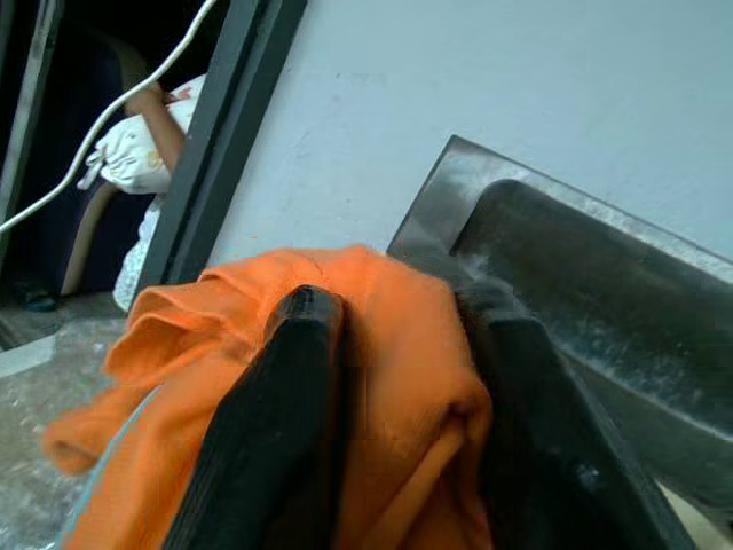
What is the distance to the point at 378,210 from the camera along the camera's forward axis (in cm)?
65.6

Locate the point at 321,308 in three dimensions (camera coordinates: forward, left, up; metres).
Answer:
(0.079, 0.008, -0.007)

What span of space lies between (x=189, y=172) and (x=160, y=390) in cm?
69.9

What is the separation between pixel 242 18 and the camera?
2.105 ft

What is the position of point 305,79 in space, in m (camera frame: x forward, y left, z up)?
(0.688, 0.094, 0.282)

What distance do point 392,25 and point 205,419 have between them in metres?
0.63

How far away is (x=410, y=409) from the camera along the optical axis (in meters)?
0.07

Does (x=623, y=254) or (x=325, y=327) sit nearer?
(x=325, y=327)

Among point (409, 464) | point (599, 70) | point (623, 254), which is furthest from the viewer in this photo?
point (599, 70)

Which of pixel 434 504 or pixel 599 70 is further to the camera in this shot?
pixel 599 70

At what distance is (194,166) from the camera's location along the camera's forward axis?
724mm

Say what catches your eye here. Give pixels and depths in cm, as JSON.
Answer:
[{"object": "orange garment", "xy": [391, 378], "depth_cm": 7.2}]

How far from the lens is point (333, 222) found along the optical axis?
0.69 metres

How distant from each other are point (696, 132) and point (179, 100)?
788mm

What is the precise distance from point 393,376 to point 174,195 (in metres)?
0.76

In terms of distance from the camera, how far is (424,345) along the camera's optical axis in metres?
0.07

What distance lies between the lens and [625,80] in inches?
19.36

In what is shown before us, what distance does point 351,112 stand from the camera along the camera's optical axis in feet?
2.17
